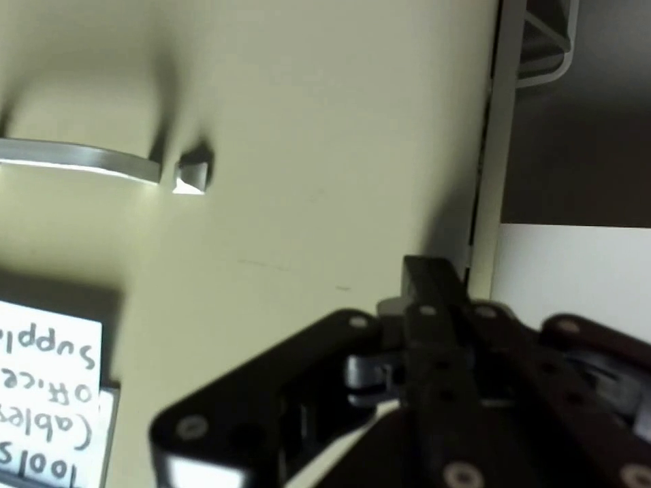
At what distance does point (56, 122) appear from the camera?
0.745ft

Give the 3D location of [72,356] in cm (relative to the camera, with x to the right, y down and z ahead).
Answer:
(-10.9, 4.8, 21.5)

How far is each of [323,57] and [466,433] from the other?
0.535 feet

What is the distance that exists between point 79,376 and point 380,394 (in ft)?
0.491

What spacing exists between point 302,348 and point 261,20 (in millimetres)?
153

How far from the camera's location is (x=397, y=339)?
123mm

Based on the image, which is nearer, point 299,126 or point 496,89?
point 299,126

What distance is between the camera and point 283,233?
0.654 feet

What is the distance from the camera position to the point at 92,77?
0.224 m

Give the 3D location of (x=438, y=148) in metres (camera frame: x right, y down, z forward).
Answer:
(0.042, -0.036, 0.186)

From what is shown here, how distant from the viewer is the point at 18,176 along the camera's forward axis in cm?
23.0

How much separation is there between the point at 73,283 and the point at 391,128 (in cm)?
15.3

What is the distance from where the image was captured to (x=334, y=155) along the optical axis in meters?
0.196

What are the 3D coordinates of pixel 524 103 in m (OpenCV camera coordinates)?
(0.489, -0.345, 1.227)

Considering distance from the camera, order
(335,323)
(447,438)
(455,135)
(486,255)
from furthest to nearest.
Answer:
(486,255)
(455,135)
(335,323)
(447,438)

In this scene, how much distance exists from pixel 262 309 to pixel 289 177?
0.176ft

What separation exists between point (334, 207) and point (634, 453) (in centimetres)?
13.6

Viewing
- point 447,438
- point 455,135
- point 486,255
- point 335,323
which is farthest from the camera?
point 486,255

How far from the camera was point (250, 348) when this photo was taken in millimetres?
200

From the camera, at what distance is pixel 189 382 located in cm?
20.6

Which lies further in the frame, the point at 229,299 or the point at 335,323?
the point at 229,299

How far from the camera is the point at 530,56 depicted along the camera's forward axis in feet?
4.013
